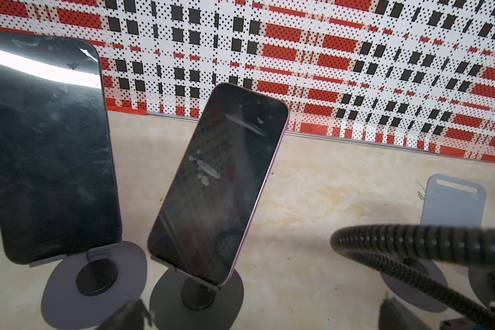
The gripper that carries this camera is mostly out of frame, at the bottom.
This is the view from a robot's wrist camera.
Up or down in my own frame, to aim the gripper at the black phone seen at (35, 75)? In the gripper frame, pointing straight at the black phone seen at (35, 75) requires the gripper to move up.
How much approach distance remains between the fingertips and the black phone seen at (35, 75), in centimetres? 11.9 cm along the approach axis.
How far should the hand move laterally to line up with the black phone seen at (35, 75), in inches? For the black phone seen at (35, 75): 6.0 in to the left.
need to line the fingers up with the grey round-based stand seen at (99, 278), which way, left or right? Left, as far as I can tell.
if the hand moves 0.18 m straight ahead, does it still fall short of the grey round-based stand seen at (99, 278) no
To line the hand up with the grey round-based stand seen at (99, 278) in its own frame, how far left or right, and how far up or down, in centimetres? The alignment correction needed for the grey round-based stand seen at (99, 278) in the gripper's frame is 15.0 cm to the left and 9.8 cm down.
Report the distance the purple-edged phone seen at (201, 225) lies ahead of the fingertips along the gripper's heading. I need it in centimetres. It's 9.4 cm.
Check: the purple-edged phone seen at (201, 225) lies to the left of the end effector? yes
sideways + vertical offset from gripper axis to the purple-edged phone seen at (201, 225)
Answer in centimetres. To center the purple-edged phone seen at (201, 225) on the tool axis, the gripper moves 4.5 cm to the left and 3.2 cm down.
